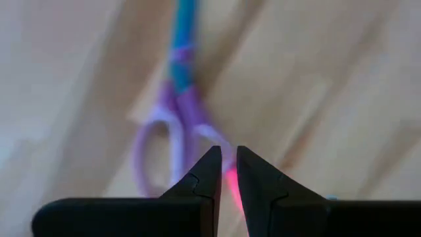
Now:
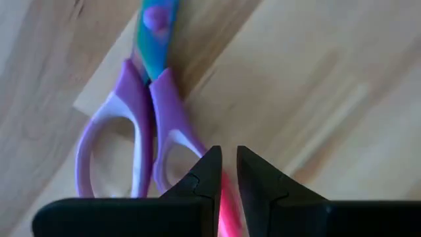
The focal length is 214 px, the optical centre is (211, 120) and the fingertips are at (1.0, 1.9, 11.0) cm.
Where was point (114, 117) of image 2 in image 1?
[157, 122]
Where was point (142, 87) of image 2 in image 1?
[174, 99]
